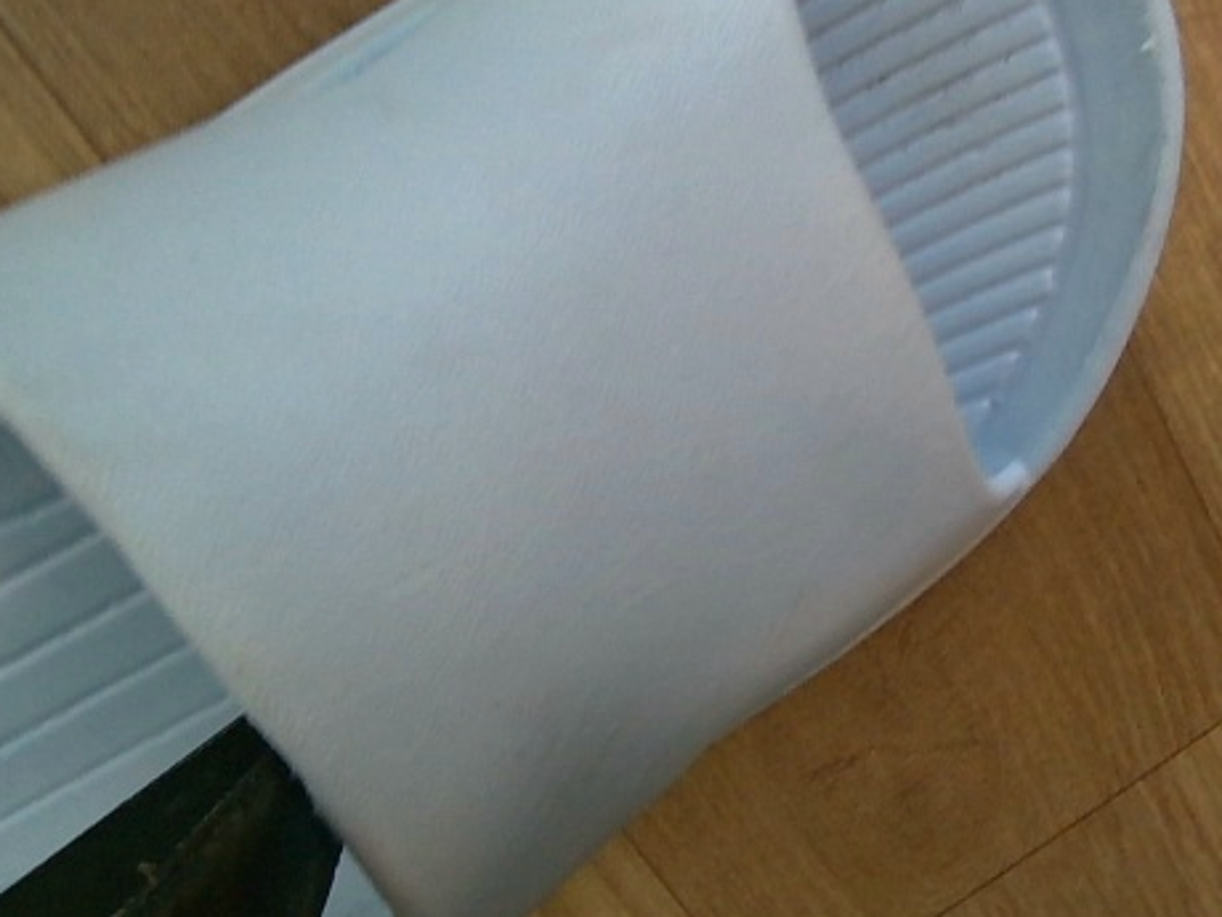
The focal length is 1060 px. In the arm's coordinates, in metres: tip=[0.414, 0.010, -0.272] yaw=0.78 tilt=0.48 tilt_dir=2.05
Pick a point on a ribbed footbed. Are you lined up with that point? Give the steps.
Ribbed footbed: at (965, 152)
Going straight down, the gripper lands at: (786, 680)
Gap right in the picture ≈ 0.029 m
Gap up in the picture ≈ 0.059 m
Picture right, in the arm's axes = (cos(yaw), sin(yaw)) = (cos(0.78), sin(0.78)) = (0.711, 0.703)
Picture up, in the arm's axes = (-sin(yaw), cos(yaw)) = (-0.703, 0.711)
Move = gap right * picture right + gap up * picture up = 0.029 * (0.711, 0.703) + 0.059 * (-0.703, 0.711) = (-0.021, 0.062) m
Target = tip + move = (0.414, 0.010) + (-0.021, 0.062) = (0.393, 0.072) m
Length of the move = sqrt((-0.021)^2 + 0.062^2) = 0.065 m
Lined up (within 0.02 m)? 0.065 >= 0.02, so no
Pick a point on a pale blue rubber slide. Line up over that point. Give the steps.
Pale blue rubber slide: at (529, 415)
Going straight down, the gripper lands at: (786, 680)
Gap right in the picture ≈ -0.025 m
Gap up in the picture ≈ 0.026 m
Picture right, in the arm's axes = (cos(yaw), sin(yaw)) = (cos(0.78), sin(0.78)) = (0.711, 0.703)
Picture up, in the arm's axes = (-sin(yaw), cos(yaw)) = (-0.703, 0.711)
Move = gap right * picture right + gap up * picture up = -0.025 * (0.711, 0.703) + 0.026 * (-0.703, 0.711) = (-0.036, 0.001) m
Target = tip + move = (0.414, 0.010) + (-0.036, 0.001) = (0.378, 0.011) m
Length of the move = sqrt((-0.036)^2 + 0.001^2) = 0.036 m
Lined up already (within 0.02 m)? 0.036 >= 0.02, so no
